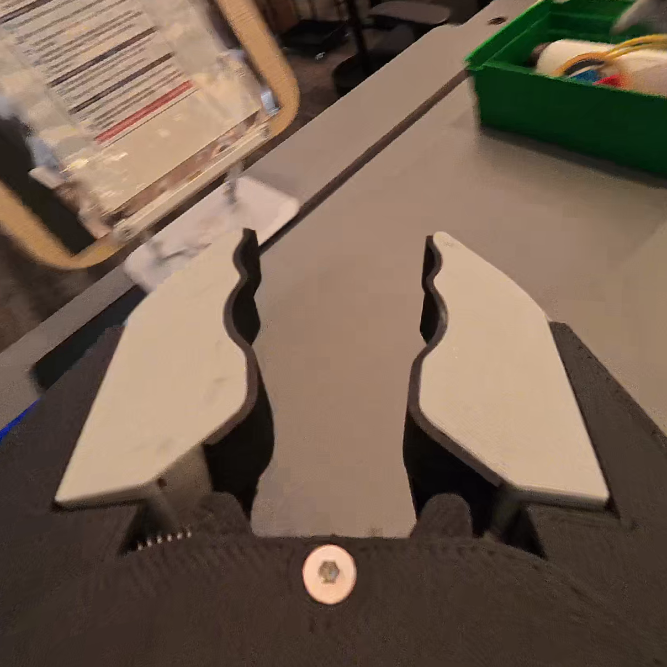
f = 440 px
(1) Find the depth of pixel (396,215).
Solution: 0.553 m
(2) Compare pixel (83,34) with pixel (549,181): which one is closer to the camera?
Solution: pixel (83,34)
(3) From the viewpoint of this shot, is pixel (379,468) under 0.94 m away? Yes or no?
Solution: yes
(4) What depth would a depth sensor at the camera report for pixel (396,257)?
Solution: 0.513 m
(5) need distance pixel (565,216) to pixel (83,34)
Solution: 0.525 m
